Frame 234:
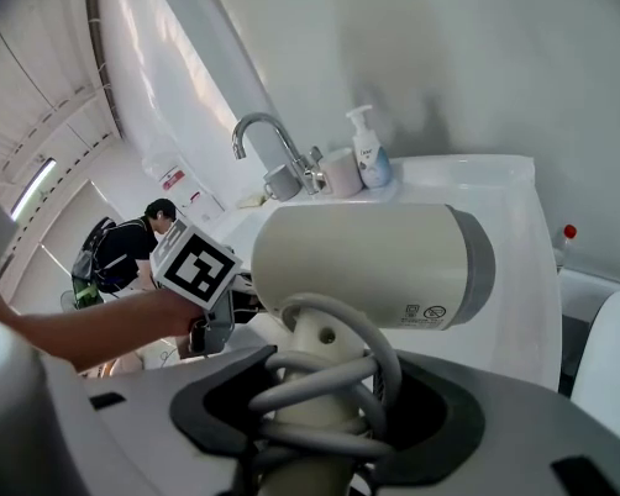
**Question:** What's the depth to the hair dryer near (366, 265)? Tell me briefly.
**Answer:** 8.2 cm, roughly.

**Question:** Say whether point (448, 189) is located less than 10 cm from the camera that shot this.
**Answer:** no

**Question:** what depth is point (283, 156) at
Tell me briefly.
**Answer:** About 72.4 cm from the camera.

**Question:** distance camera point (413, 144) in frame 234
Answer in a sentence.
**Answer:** The camera is 42.6 cm from point (413, 144) in frame 234.

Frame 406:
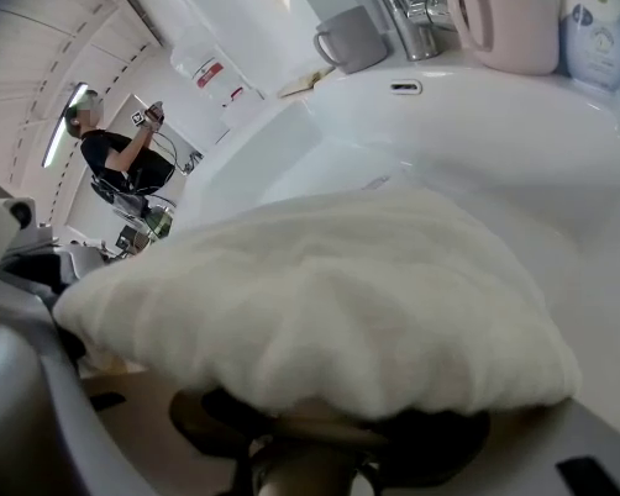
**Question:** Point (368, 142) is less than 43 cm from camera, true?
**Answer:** yes

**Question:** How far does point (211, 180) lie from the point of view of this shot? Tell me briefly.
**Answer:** Depth: 40.9 cm.

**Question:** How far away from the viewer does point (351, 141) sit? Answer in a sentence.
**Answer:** Point (351, 141) sits about 35.2 cm away.

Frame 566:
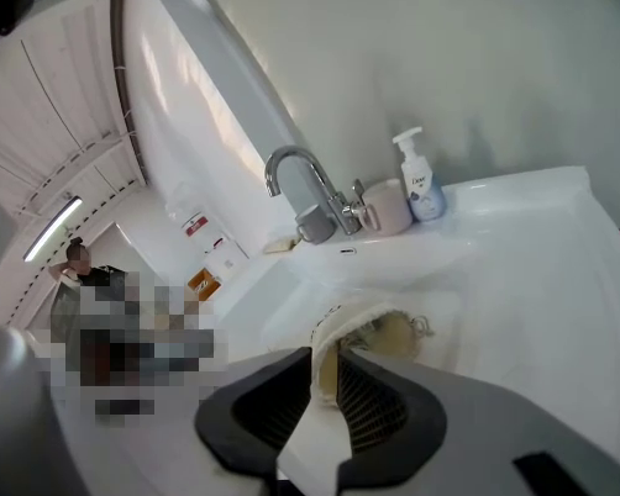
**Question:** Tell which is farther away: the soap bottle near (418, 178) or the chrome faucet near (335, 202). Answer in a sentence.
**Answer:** The more distant is the chrome faucet.

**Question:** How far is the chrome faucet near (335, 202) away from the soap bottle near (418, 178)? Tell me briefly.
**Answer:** roughly 20.4 cm

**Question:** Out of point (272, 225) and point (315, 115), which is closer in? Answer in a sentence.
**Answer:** The nearer one is point (315, 115).

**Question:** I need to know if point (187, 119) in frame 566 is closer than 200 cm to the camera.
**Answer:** yes

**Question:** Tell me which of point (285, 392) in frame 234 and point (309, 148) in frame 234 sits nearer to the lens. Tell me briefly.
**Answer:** Going with point (285, 392) in frame 234.

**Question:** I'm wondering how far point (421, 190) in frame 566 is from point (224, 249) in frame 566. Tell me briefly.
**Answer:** Roughly 149.8 cm.

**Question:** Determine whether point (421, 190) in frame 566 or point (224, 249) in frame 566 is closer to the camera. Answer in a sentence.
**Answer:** It's point (421, 190) in frame 566.

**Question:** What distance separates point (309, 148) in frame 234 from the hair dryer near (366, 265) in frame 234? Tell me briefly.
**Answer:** Best guess: 69.6 cm.

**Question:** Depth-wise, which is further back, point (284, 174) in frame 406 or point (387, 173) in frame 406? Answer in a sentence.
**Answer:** The farther one is point (284, 174) in frame 406.

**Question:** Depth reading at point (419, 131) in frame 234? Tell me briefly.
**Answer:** Maybe 39.3 cm.

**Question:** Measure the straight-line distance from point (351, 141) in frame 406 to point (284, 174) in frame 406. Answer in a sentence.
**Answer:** It comes to 17.4 cm.

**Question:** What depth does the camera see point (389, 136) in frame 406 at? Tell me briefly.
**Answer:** Depth: 26.0 cm.

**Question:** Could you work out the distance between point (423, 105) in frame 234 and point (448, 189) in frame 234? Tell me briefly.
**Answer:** approx 22.9 cm

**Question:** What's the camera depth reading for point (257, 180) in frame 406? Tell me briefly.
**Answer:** Roughly 43.7 cm.

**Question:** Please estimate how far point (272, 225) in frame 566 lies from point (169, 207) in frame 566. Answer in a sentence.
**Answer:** That's roughly 104.0 cm.

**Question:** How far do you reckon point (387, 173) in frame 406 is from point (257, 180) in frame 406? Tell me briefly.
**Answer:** Straight line: 29.9 cm.

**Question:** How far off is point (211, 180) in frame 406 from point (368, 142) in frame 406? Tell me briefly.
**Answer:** Roughly 35.2 cm in a straight line.

